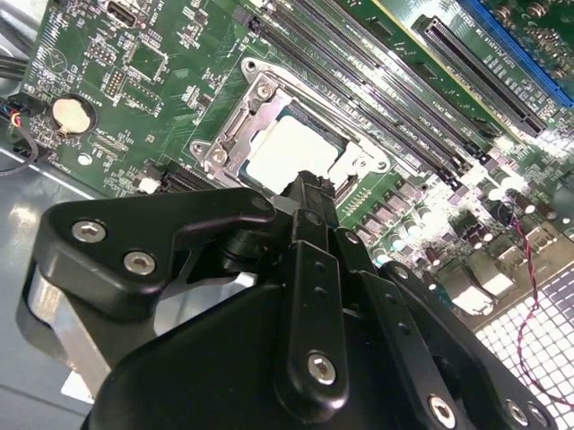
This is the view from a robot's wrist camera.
(1) Work out how far the point at <101, 102> is from the camera's viewpoint. Answer in mm. Digits only.
Solution: 195
(2) Looking at this photo, what's the depth of the point at <84, 86>? Answer in mm. Digits only.
Solution: 191
(3) Who's farther from the camera here, the point at <221, 326> or the point at <517, 164>?
Solution: point at <517, 164>
(4) depth from camera for the point at <500, 389>
Answer in mm. Digits only.
Solution: 81
(5) Determine whether the point at <88, 246> or the point at <66, 159> is closer to the camera.
Solution: point at <88, 246>
